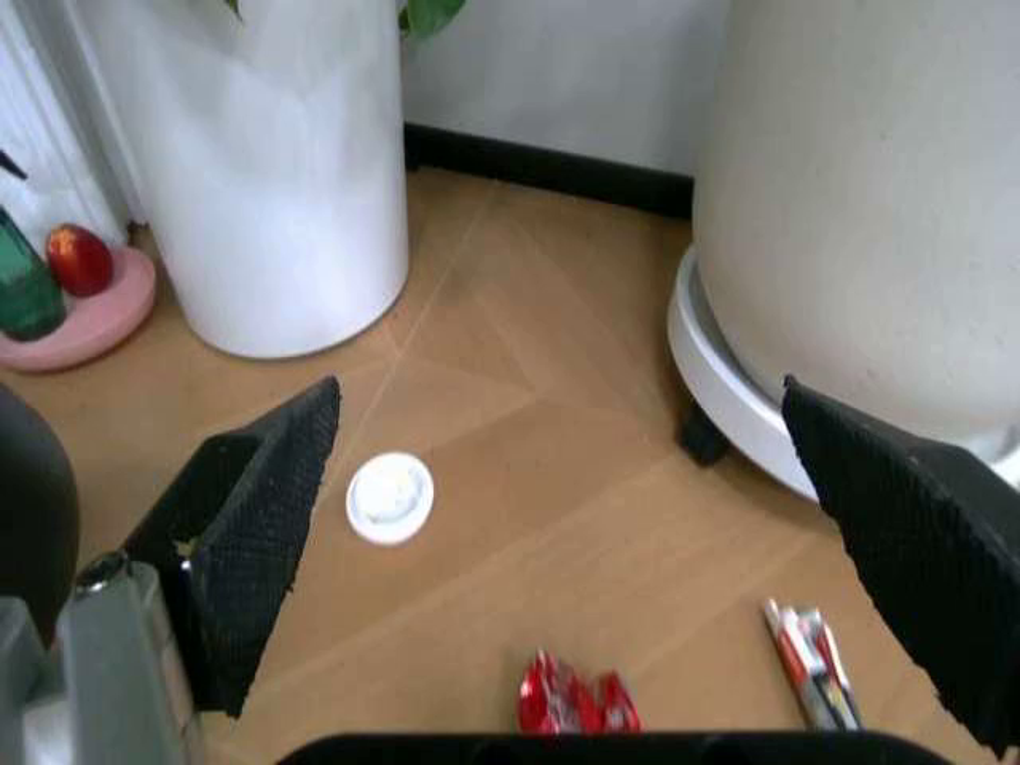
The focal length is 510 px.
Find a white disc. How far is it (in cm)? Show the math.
Location: (391, 498)
Opposite edges: (346, 498), (434, 498)
Size in pixels = 434 − 346 = 88 px
Physical size ≈ 9.4 cm
Depth = focal length × physical size / size in pixels = 510 × 9.4 / 88 = 54.5 cm
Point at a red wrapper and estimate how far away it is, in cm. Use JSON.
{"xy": [576, 702], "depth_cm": 40.3}
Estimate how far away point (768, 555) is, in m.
0.54
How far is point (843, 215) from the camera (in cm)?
39.7
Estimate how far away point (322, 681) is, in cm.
45.4
